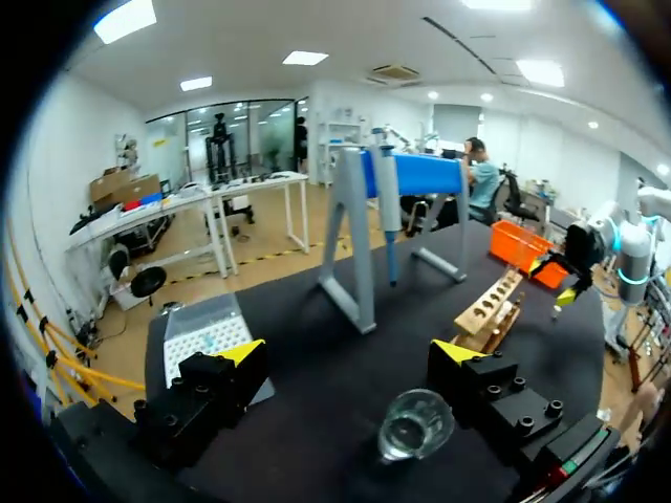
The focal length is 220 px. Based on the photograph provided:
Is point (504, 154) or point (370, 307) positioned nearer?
point (370, 307)

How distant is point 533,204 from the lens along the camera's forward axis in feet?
8.588

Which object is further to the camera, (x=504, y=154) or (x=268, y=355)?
(x=504, y=154)

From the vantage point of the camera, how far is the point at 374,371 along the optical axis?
289 millimetres

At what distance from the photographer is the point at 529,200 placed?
2705mm

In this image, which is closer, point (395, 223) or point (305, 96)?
point (395, 223)

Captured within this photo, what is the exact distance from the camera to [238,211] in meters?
2.752

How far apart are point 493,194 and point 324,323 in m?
1.976

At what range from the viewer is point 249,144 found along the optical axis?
14.975 feet

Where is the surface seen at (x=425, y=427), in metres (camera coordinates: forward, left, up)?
(0.187, -0.087, -0.183)

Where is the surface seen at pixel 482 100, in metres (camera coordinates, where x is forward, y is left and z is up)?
(3.202, -2.976, 3.563)

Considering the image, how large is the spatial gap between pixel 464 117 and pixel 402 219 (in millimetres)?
5013

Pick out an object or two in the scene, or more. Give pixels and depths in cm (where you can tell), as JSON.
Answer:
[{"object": "beaker", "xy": [414, 425]}, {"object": "pipette", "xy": [385, 215], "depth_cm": 29.2}, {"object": "tip box", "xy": [209, 329], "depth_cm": 25.1}]

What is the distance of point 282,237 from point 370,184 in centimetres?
227.5

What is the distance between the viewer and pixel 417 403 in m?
0.184

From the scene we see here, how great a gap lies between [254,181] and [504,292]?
69.19 inches

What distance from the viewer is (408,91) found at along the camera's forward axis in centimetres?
402.0

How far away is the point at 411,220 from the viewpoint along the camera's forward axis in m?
1.500
